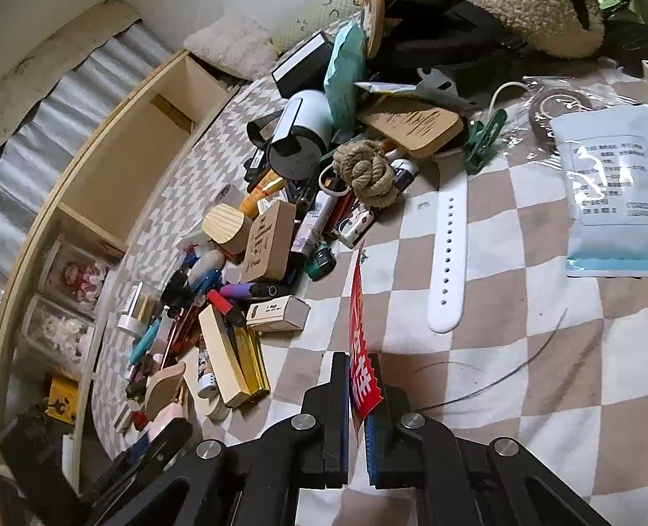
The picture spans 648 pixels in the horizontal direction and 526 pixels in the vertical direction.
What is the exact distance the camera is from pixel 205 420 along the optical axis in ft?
0.738

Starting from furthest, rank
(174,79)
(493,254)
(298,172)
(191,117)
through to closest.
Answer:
(191,117) > (174,79) > (298,172) > (493,254)

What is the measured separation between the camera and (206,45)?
82.0 cm

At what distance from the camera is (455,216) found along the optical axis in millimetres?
174

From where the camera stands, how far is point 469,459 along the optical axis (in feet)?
0.194

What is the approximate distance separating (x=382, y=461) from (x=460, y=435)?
0.220 ft

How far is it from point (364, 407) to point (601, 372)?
101 mm

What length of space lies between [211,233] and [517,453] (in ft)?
1.158

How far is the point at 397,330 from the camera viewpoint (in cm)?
16.0

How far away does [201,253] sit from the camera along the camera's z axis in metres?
0.393

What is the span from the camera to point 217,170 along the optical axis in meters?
0.597

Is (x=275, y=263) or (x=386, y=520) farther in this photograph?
(x=275, y=263)

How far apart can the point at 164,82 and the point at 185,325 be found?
3.711 ft

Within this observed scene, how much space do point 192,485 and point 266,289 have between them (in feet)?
0.574

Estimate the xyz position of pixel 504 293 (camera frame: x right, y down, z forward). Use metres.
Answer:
(0.088, 0.014, 0.130)

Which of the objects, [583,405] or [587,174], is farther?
[587,174]

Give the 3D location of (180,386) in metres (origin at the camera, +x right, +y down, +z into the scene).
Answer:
(-0.146, 0.119, 0.263)

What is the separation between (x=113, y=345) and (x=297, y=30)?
1.157 metres

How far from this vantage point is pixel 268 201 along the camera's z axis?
1.056ft

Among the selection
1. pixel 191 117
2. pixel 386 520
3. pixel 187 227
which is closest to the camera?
pixel 386 520

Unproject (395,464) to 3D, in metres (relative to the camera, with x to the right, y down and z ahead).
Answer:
(0.017, 0.050, 0.062)

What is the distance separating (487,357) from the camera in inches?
4.71
